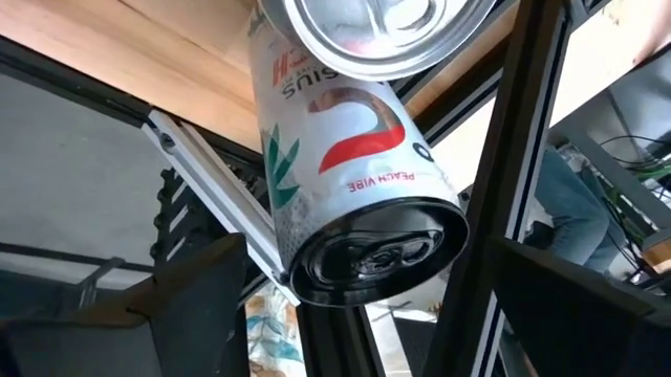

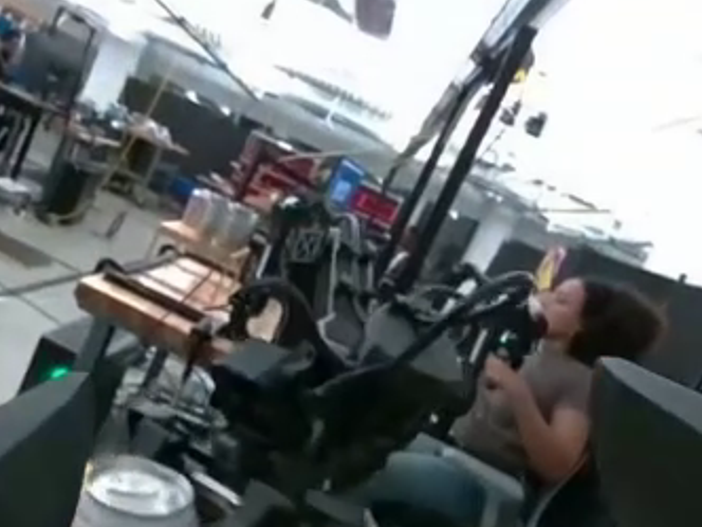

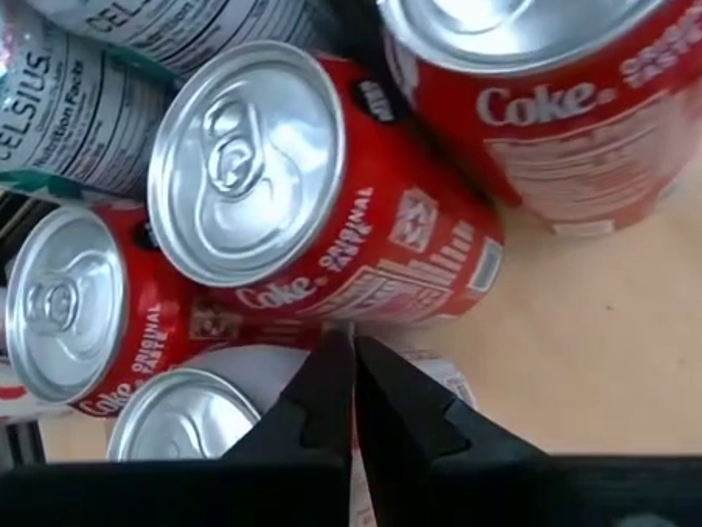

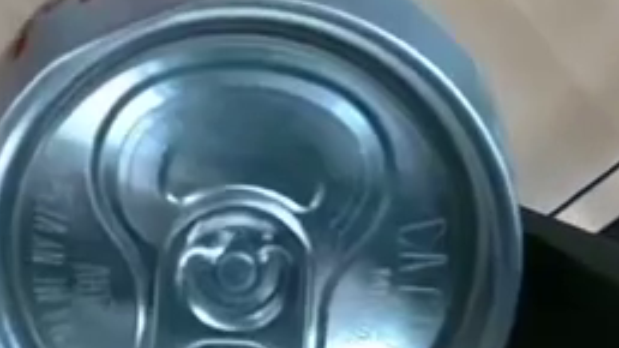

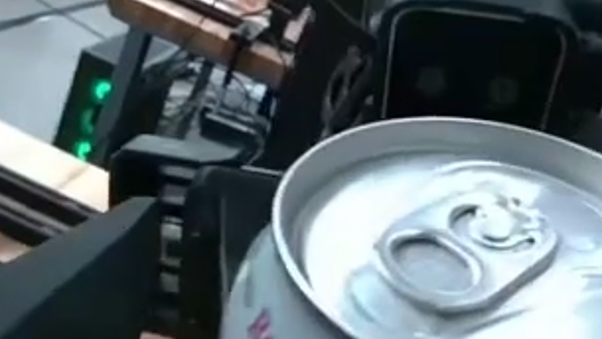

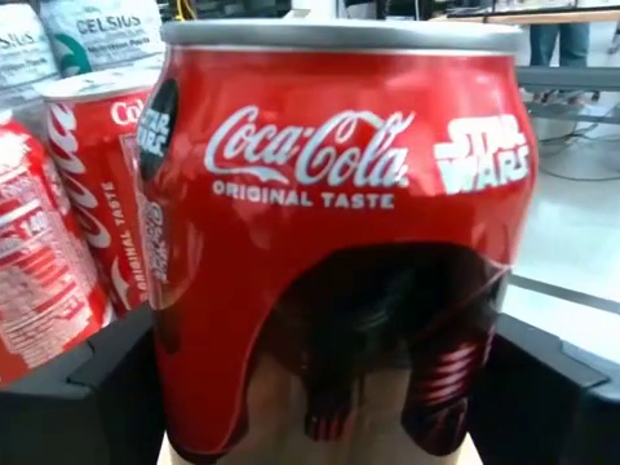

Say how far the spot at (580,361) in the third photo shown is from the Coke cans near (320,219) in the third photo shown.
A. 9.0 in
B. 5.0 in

B. 5.0 in

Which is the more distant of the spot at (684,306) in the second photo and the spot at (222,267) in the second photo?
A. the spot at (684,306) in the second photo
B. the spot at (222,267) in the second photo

A. the spot at (684,306) in the second photo

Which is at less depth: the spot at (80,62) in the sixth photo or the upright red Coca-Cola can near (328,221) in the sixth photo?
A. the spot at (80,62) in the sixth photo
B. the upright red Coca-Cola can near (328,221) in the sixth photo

B. the upright red Coca-Cola can near (328,221) in the sixth photo

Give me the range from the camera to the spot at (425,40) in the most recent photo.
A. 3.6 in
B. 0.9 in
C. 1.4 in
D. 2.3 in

D. 2.3 in

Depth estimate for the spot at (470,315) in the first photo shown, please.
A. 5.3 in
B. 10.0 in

A. 5.3 in

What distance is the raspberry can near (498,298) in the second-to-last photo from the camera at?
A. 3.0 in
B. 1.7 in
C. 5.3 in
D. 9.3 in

A. 3.0 in

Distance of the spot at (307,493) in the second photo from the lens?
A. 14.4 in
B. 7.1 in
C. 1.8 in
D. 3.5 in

A. 14.4 in

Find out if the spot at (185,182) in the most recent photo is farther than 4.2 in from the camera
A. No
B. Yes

A. No

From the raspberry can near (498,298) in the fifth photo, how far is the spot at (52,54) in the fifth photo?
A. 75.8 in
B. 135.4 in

B. 135.4 in

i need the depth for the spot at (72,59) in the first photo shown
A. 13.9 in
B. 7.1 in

B. 7.1 in

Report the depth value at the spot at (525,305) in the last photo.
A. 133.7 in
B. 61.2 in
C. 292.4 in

B. 61.2 in

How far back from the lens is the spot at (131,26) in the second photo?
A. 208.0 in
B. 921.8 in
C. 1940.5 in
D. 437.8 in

A. 208.0 in

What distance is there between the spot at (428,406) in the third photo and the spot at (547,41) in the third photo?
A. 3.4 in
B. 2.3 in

B. 2.3 in

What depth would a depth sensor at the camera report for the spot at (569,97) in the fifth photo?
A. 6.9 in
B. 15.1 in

A. 6.9 in

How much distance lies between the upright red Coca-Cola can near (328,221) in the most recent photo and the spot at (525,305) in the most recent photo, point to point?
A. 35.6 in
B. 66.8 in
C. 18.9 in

B. 66.8 in

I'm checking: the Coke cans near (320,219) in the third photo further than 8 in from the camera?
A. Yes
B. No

B. No

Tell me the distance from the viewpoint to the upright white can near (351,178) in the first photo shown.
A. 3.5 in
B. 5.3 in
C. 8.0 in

A. 3.5 in

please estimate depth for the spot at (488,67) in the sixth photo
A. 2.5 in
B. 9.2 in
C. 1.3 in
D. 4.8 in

A. 2.5 in

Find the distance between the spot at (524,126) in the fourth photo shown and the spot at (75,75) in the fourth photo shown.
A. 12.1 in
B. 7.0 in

A. 12.1 in

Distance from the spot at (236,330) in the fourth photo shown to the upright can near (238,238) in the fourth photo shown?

0.4 in

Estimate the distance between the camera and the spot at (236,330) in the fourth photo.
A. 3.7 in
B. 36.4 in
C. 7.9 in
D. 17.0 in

A. 3.7 in

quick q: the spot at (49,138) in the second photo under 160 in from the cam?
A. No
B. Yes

A. No

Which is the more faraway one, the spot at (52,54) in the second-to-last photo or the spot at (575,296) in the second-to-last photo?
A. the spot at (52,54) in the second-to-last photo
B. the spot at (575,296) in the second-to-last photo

A. the spot at (52,54) in the second-to-last photo

